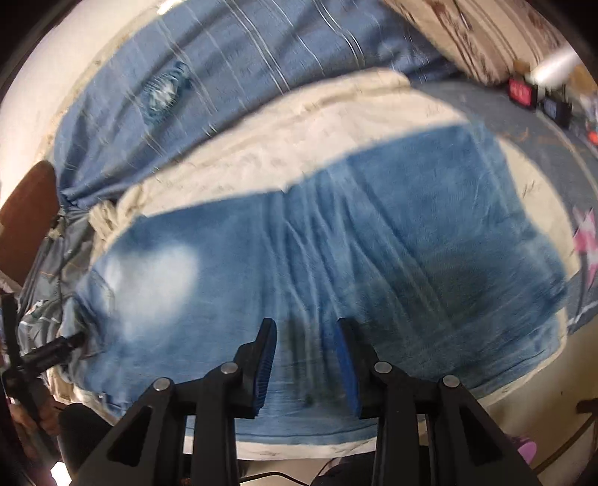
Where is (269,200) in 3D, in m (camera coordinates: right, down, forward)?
(-0.028, -0.052, 0.186)

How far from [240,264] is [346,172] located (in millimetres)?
110

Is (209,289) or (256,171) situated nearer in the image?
(209,289)

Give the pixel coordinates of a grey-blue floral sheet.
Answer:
(560, 187)

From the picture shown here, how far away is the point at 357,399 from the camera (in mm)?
65

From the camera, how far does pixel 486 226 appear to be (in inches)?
4.41

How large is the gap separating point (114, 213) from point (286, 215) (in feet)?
1.794

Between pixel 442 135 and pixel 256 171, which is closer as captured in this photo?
pixel 442 135

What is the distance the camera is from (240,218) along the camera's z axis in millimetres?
187

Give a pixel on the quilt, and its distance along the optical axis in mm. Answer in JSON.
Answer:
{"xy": [336, 112], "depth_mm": 240}

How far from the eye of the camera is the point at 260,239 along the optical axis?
171mm

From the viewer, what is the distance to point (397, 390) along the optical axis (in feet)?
0.204

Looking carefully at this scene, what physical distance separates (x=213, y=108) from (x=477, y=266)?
19.82 inches

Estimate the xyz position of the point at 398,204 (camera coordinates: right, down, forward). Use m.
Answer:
(0.061, -0.038, 0.136)

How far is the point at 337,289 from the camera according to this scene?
13.3cm

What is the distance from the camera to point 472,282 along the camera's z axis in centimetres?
10.2

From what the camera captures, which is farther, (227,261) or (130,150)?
(130,150)

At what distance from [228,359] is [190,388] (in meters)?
0.076

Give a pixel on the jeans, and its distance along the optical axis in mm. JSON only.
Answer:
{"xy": [336, 254], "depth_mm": 142}

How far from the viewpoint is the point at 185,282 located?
0.188m
